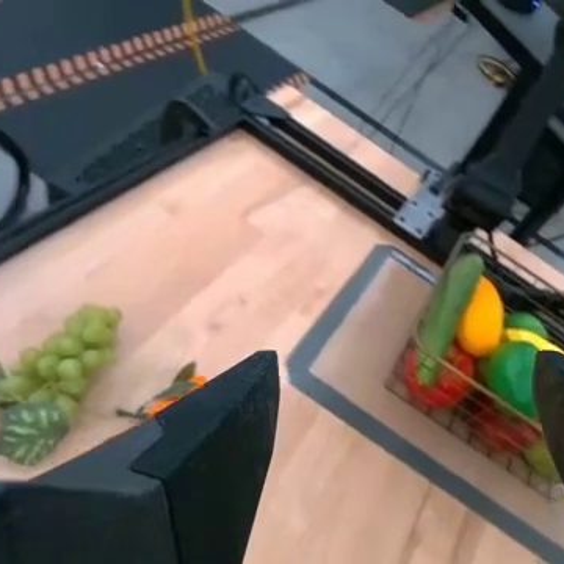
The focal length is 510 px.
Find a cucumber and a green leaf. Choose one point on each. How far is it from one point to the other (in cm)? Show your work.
Cucumber: pixel (456, 284), depth ≈ 55.9 cm
Green leaf: pixel (35, 420), depth ≈ 39.3 cm
Difference in the image plane ≈ 37.6 cm
Depth difference = 55.9 - 39.3 = 16.6 cm
Distance = √(difference in the image plane² + depth difference²) = √(37.6² + 16.6²) = 41.1 cm
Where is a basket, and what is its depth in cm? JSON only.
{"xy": [459, 404], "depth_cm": 56.2}
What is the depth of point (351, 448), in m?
0.533
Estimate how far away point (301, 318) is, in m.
0.610
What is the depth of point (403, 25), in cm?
345.5
